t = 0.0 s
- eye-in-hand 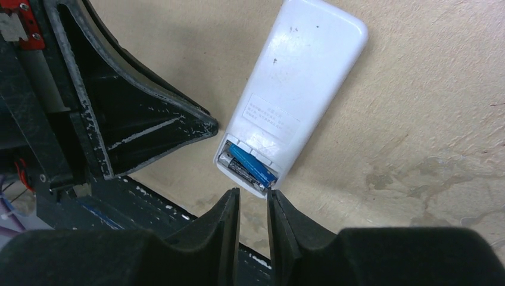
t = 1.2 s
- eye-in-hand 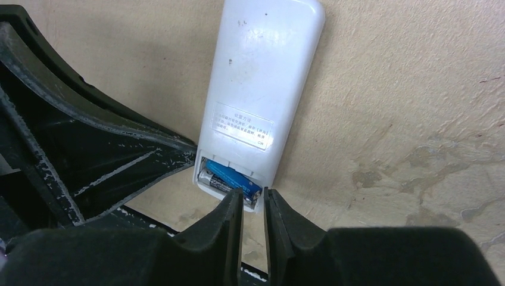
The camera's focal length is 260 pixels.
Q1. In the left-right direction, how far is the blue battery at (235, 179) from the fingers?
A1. In the left-right direction, the blue battery at (235, 179) is displaced from the claw by 0.5 inches to the left.

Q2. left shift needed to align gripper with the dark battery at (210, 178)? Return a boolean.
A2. true

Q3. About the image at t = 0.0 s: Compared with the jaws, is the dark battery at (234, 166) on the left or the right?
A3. To reach the dark battery at (234, 166), the hand has to go left.

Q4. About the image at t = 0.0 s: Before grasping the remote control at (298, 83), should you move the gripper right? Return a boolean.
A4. true

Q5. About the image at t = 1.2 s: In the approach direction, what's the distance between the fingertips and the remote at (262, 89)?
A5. The fingertips would draw even with the remote at (262, 89) after a forward move of 1.5 inches.

